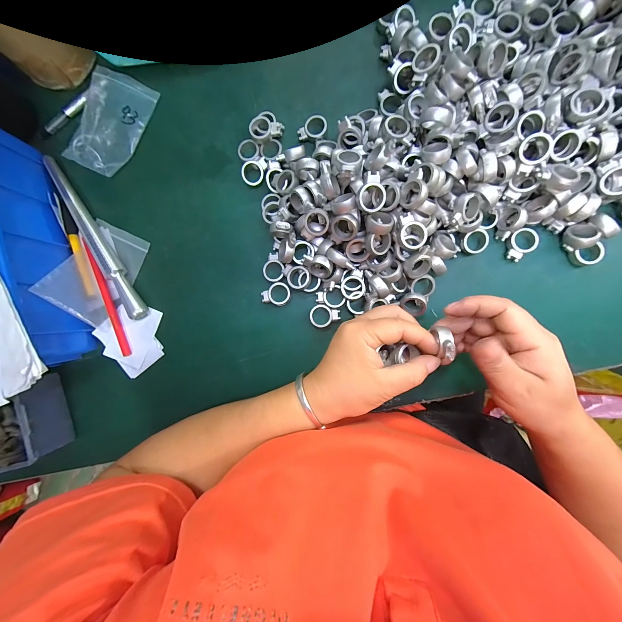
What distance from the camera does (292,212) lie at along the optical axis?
11.40 inches

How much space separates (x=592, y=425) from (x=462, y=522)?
0.135 meters

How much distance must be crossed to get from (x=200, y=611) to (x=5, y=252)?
1.129 feet

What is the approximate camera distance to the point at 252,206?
1.020ft

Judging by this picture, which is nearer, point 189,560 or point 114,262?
point 189,560

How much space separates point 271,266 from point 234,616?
0.265 metres

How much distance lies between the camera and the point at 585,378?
53.9cm

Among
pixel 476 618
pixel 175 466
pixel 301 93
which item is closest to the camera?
pixel 476 618

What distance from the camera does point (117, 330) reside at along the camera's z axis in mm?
320

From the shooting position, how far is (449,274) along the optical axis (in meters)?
0.283

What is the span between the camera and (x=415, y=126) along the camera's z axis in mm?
257

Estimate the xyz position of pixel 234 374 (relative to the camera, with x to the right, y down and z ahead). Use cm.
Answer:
(-9.1, 7.6, 31.2)

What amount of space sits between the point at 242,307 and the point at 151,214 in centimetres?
16.8

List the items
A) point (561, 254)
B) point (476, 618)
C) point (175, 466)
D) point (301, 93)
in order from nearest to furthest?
point (476, 618)
point (175, 466)
point (561, 254)
point (301, 93)

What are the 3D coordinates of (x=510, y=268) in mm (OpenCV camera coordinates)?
(214, -46, 281)

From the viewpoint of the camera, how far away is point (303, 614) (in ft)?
0.375

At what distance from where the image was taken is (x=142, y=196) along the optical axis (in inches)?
12.91

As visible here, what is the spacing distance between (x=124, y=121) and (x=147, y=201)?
9.3cm

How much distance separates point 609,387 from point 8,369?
0.892 meters

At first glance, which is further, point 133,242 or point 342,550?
point 133,242

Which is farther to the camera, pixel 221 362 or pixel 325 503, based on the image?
pixel 221 362

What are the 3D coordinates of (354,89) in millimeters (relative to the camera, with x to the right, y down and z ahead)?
(50, -255, 300)

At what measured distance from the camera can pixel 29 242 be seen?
0.924 ft
